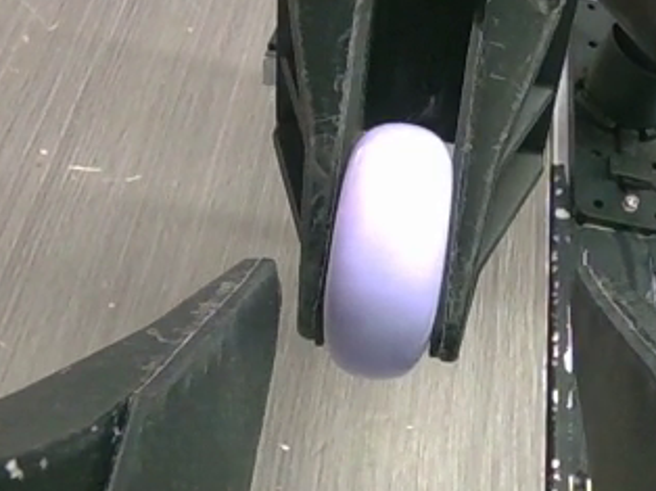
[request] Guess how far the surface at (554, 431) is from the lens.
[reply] 0.413 meters
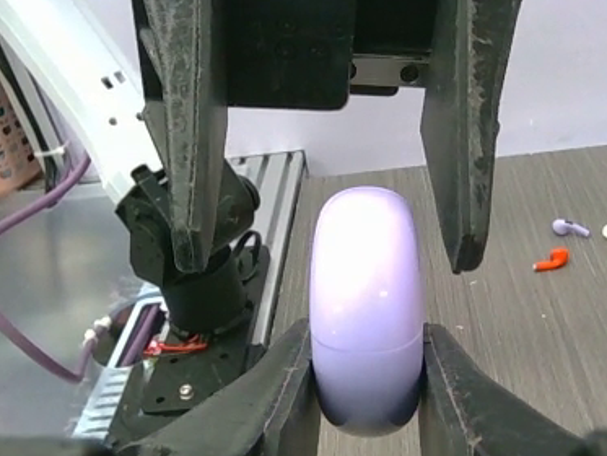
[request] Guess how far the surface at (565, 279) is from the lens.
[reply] 0.503 meters
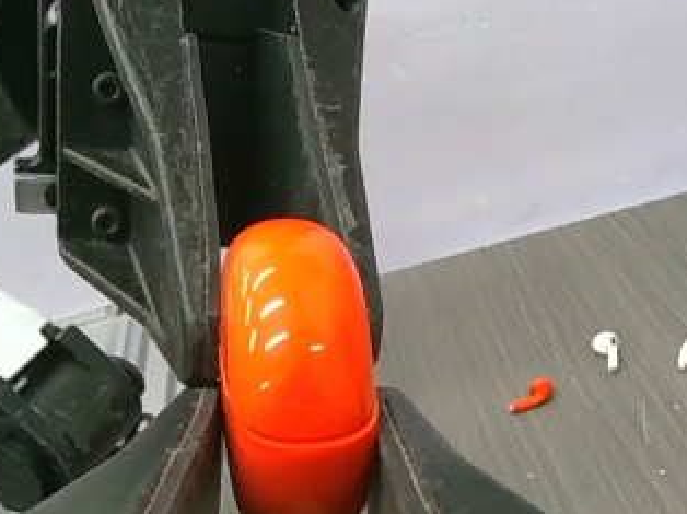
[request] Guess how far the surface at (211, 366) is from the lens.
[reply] 0.143 meters
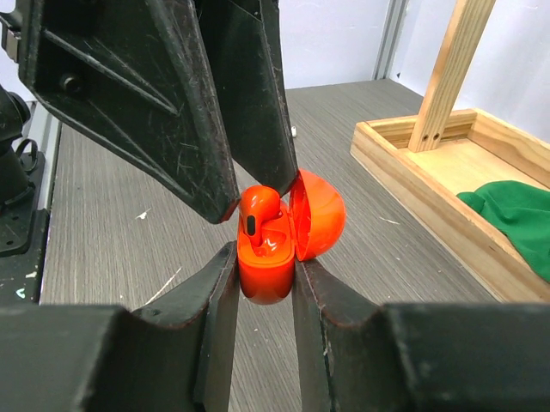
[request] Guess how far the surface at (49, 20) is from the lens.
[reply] 0.101 meters
